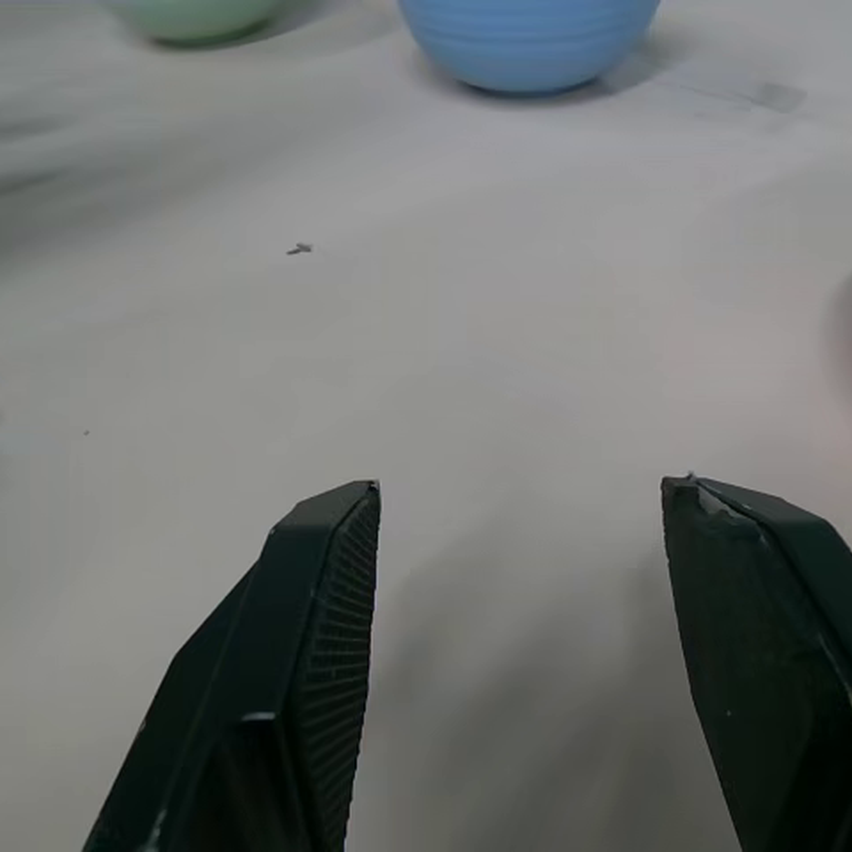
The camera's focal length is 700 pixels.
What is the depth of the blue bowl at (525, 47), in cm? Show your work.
True span ≈ 8.9 cm
Edges: (421, 47), (631, 47)
Apparent span = 631 − 421 = 210 px
Depth = focal length × true span ÷ apparent span = 700 × 8.9 ÷ 210 = 29.7 cm
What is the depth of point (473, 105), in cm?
31.9
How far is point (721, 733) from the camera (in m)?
0.08
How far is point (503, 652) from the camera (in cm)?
11.4
